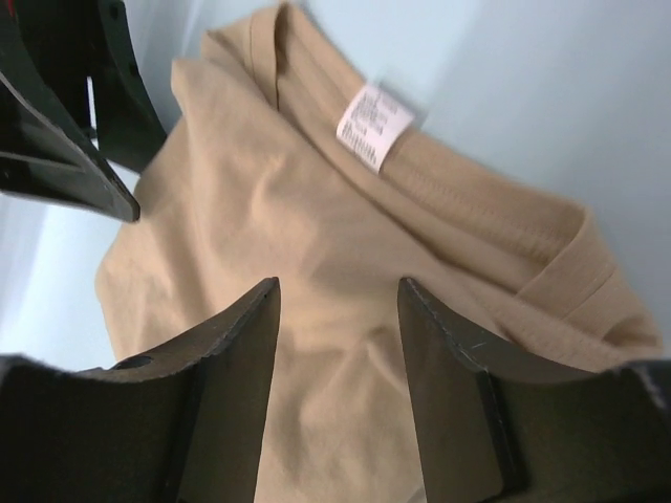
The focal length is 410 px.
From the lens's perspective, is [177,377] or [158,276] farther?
[158,276]

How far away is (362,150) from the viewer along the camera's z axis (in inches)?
7.17

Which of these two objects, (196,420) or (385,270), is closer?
(196,420)

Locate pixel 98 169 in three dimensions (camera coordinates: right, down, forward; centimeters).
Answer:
(-14.1, -4.1, 21.4)

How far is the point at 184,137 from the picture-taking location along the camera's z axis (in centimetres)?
22.6

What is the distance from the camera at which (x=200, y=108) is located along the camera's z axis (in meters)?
0.20

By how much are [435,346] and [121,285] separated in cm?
21.6

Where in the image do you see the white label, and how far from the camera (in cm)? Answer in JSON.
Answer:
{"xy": [371, 126], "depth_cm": 17.8}

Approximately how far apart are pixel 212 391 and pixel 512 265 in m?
0.12

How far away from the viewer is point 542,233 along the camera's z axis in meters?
0.15

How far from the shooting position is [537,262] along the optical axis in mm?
150

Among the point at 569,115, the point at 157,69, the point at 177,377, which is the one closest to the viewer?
the point at 177,377

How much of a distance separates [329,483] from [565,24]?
204mm

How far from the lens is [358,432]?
166 millimetres

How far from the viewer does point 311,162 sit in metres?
0.19

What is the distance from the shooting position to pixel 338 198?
18.2cm

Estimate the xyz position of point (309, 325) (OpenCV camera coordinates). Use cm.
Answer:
(-2.0, 3.6, 17.8)
